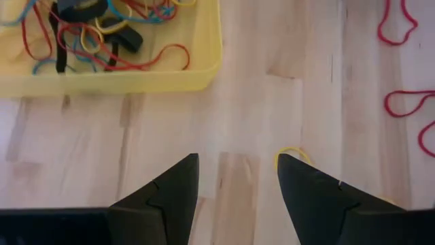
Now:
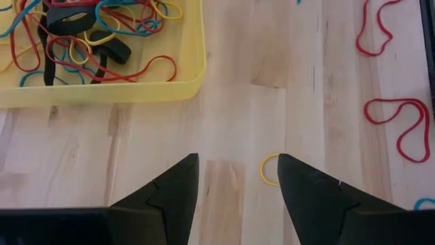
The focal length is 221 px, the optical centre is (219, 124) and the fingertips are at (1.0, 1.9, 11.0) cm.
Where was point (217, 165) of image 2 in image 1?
[230, 157]
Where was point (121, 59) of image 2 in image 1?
[133, 47]
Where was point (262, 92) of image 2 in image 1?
[278, 82]
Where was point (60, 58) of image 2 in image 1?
[72, 46]
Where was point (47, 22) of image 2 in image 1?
[58, 8]
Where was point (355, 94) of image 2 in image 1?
[376, 86]
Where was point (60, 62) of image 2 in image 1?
[71, 51]
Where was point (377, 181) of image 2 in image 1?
[396, 176]
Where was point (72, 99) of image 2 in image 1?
[84, 89]
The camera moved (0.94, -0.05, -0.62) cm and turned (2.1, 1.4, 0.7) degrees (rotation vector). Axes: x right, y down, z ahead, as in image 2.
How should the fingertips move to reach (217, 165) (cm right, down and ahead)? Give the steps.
In image 1: (230, 157)
Lens distortion: small
Without the rotation = (230, 157) rotated by (-2.1, -1.4, -0.7) degrees = (225, 165)
Parallax in x = 225 - 217 = 8 px, too small to triangulate
Depth by eye ~ 23.9 cm
Right of the camera = (x - centre x) * depth / focal length = (217 - 219) * 23.9 / 221 = -0.2 cm
Down from the camera = (y - centre y) * depth / focal length = (165 - 124) * 23.9 / 221 = 4.4 cm
Offset = (right, down, depth) - fingertips = (-0.2, 4.4, 23.9) - (1.0, 1.9, 11.0) = (-1.2, 2.5, 12.9) cm
Between the fingers? no
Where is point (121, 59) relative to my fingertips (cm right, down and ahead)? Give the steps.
In image 1: (133, 47)
Lens distortion: small
Without the rotation = (133, 47) rotated by (-2.1, -1.4, -0.7) degrees = (127, 56)
Parallax in x = 127 - 121 = 6 px, too small to triangulate
Depth by eye ~ 24.1 cm
Right of the camera ~ -10.8 cm
Down from the camera ~ -7.2 cm
Offset = (right, down, depth) - fingertips = (-10.8, -7.2, 24.1) - (1.0, 1.9, 11.0) = (-11.8, -9.1, 13.1) cm
Between the fingers? no
